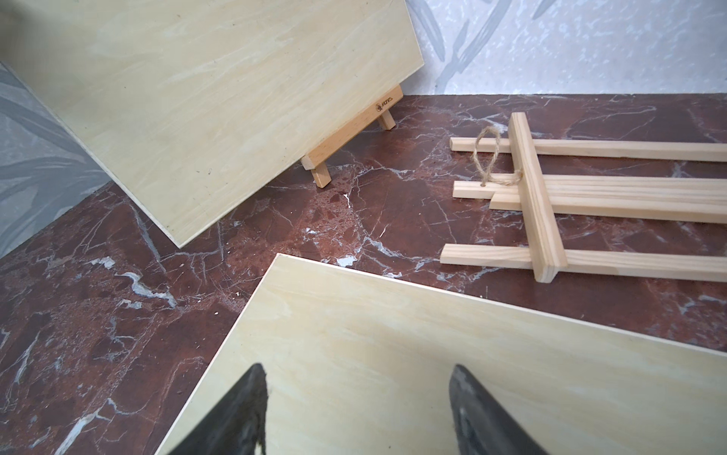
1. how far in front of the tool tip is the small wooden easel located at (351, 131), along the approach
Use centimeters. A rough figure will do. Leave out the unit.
30
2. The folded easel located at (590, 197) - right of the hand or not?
yes
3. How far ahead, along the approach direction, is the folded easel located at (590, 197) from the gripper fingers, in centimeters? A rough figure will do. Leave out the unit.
17
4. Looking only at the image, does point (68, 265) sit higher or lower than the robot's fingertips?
higher
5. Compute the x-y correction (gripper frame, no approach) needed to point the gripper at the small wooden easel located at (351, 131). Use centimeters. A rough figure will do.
left 1 and up 4
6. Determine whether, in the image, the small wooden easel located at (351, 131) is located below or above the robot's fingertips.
above
